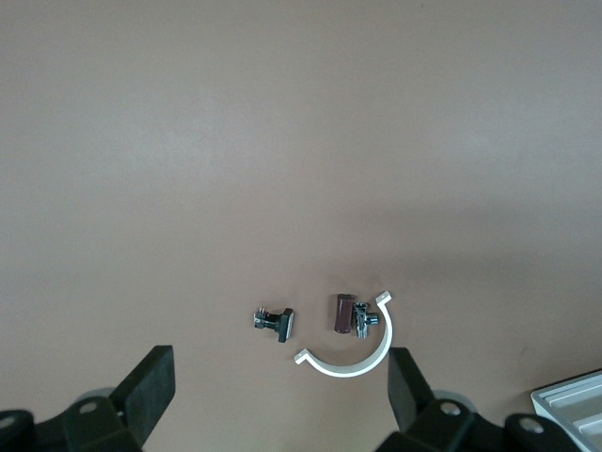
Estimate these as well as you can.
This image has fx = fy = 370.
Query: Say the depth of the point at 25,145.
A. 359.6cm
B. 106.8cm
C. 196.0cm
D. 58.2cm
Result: D
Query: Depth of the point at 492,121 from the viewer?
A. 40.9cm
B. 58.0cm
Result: B
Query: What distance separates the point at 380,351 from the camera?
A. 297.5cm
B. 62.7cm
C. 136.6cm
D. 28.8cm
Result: B
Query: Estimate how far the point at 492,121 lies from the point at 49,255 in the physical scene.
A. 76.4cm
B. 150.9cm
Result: A
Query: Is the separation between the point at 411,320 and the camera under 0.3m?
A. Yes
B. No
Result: B
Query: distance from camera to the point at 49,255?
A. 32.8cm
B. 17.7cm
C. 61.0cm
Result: C
